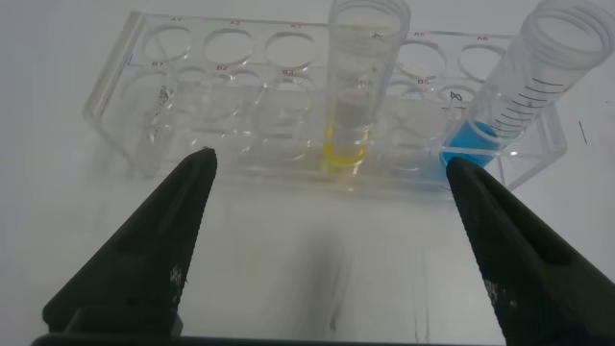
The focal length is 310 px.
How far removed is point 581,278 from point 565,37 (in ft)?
0.32

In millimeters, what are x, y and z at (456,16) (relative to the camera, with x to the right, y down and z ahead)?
(144, -151, 294)

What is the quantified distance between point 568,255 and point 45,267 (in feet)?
0.85

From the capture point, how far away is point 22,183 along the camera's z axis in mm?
218

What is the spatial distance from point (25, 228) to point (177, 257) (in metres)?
0.19

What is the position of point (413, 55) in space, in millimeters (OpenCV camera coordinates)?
(95, -106, 272)

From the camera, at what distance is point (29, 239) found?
0.20 metres

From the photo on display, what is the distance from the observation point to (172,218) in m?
0.08

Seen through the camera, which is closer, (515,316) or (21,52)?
(515,316)

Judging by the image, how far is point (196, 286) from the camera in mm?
187

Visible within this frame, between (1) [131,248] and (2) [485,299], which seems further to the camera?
(2) [485,299]

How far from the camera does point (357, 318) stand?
0.588 feet

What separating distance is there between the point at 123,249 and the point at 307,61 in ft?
0.74

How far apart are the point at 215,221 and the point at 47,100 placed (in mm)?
180

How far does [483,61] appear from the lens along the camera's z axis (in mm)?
269

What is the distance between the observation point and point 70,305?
0.06 meters

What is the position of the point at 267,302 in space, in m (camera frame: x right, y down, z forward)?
(-0.022, 0.074, 0.183)

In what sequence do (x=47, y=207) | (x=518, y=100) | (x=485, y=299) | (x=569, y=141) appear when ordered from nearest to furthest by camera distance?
(x=518, y=100)
(x=485, y=299)
(x=47, y=207)
(x=569, y=141)

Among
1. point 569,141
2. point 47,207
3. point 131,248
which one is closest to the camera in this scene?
point 131,248

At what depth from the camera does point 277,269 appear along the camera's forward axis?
19.1cm

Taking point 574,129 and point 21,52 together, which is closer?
point 574,129

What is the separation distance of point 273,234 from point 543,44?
6.45 inches

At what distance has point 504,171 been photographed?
0.724 ft
